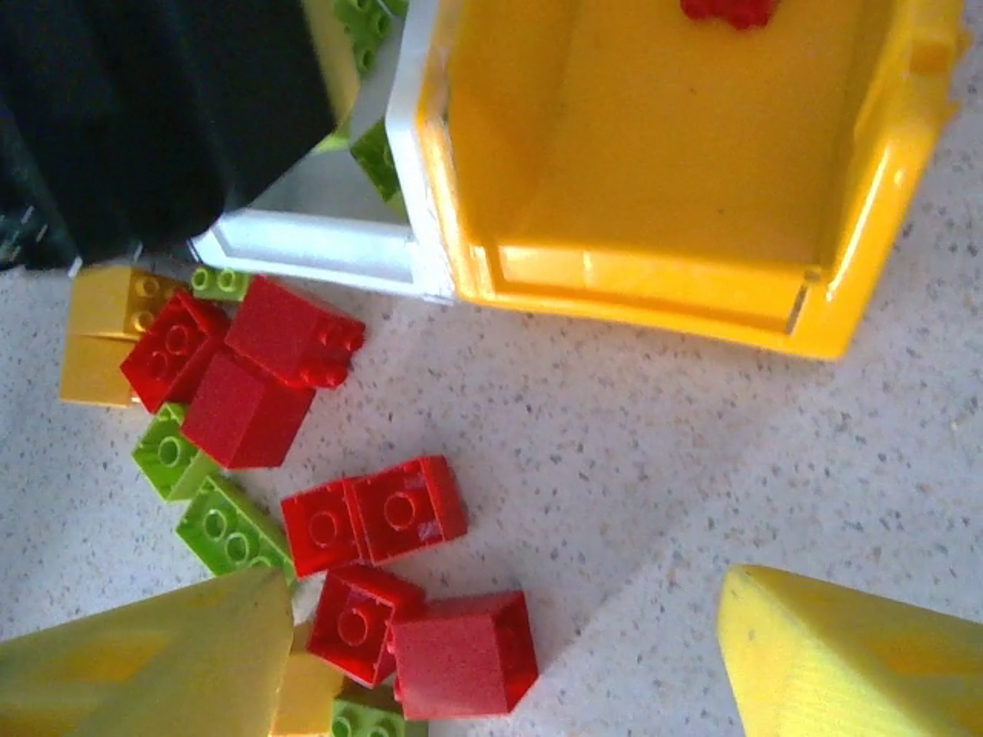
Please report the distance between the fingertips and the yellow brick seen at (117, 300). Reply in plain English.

It measures 10.0 inches.

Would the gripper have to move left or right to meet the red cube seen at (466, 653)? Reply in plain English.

Left.

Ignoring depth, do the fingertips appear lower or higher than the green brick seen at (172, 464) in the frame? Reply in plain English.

In the frame, the fingertips appear lower than the green brick seen at (172, 464).

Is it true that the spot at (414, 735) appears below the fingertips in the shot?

Yes.

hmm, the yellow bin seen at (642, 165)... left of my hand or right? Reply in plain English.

Confirmed: right.

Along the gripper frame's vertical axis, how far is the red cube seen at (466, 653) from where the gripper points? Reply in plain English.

Shift 3.7 inches down.

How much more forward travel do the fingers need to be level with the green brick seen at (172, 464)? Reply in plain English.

5.8 inches in the pointing direction.

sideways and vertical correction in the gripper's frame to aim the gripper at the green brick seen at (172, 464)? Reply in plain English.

Shift 5.6 inches left and 3.1 inches down.

